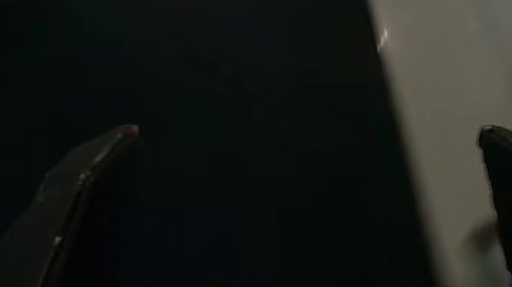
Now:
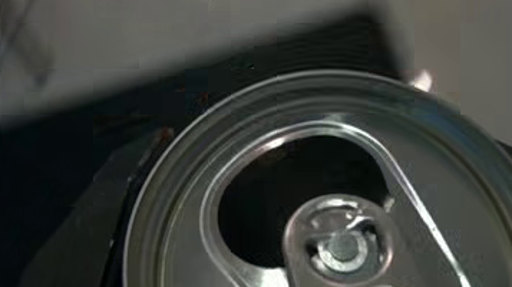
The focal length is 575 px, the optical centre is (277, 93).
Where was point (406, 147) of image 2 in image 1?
moved
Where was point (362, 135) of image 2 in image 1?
moved
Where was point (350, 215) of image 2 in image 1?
moved
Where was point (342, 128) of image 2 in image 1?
moved
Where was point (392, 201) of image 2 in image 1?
moved
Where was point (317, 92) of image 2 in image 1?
moved
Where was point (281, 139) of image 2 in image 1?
moved
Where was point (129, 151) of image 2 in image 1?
on the gripper
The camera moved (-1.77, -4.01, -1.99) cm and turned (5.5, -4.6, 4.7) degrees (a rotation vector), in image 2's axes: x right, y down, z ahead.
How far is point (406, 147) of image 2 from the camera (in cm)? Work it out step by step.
In image 1: it moved, so can't triangulate
Depth by eye ≈ 7.8 cm
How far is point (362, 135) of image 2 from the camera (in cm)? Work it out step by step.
In image 1: it moved, so can't triangulate
Depth by eye ≈ 7.8 cm
